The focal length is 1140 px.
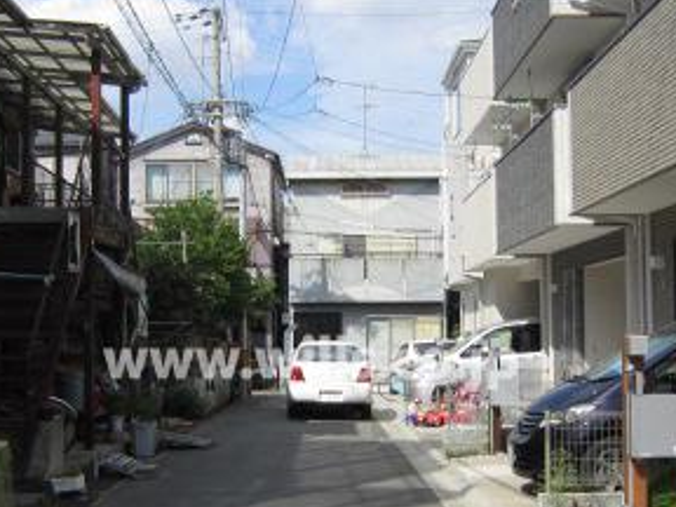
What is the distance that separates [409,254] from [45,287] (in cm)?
3469

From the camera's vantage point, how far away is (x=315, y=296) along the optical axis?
4696 cm

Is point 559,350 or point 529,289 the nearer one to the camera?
point 559,350

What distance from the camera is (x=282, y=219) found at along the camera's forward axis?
49.4 metres

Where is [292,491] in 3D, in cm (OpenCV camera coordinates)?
(-51, 262, 1250)

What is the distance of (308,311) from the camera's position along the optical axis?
47439 mm

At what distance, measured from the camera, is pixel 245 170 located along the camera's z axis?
38.4 meters

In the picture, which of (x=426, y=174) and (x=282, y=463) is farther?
(x=426, y=174)

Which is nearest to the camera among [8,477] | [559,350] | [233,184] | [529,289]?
[8,477]

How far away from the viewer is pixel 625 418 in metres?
8.65

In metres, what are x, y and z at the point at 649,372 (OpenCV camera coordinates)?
(2.80, 1.07, 10.38)

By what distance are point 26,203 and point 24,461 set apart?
7124 millimetres

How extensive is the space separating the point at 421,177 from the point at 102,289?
3484cm

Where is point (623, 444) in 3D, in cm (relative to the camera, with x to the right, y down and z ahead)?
(229, 154, 921)

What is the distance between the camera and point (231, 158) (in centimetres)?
3907

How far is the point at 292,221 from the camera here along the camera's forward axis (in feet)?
167

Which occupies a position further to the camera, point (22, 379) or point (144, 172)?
point (144, 172)

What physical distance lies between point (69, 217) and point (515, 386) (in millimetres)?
6500

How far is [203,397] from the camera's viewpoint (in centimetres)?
2363

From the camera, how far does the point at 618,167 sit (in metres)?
12.6

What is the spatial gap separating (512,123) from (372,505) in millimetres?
14197

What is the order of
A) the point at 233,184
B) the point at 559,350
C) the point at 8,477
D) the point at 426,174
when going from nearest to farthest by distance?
the point at 8,477, the point at 559,350, the point at 233,184, the point at 426,174

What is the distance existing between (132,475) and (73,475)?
1.94 meters
